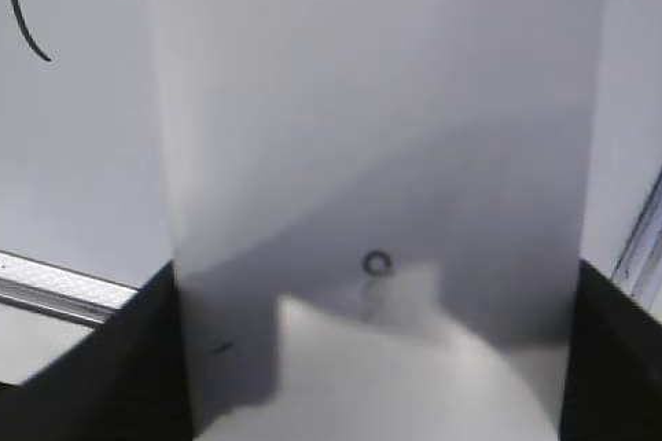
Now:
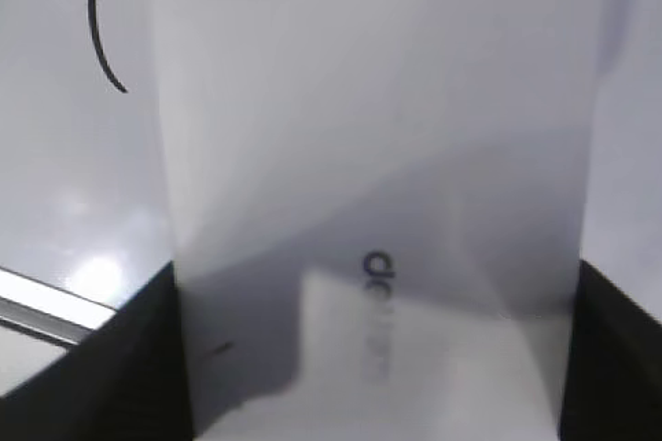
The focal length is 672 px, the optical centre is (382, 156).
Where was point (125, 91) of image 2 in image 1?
[49, 59]
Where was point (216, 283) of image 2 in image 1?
moved
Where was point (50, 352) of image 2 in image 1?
[7, 317]
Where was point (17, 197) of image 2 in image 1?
out of view
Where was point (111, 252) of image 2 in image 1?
[54, 214]
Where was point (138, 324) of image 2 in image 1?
on the gripper
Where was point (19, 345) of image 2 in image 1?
out of view
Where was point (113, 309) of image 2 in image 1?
[61, 270]
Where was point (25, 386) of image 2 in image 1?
on the gripper
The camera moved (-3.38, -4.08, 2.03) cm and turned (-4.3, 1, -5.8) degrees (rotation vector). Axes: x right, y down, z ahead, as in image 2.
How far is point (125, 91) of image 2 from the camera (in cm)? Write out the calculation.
Match in image 1: (49, 59)
Lens distortion: small
Without the rotation = (49, 59) rotated by (4.3, -1, 5.8) degrees = (43, -29)
Disparity in y = -29 - 91 = -120 px
Pixels from centre = -29 - 156 = -185 px
Depth = (focal length * move down - pixels from centre * move ahead) / disparity = (672 * (-4.08) - (-185) * 2.03) / (-120) = (-2741.76 - (-375.55)) / (-120) = -2366.21 / (-120) = 19.7 cm
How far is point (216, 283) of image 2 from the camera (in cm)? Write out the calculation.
Match in image 1: it moved, so can't triangulate
Estimated depth ~ 9.8 cm
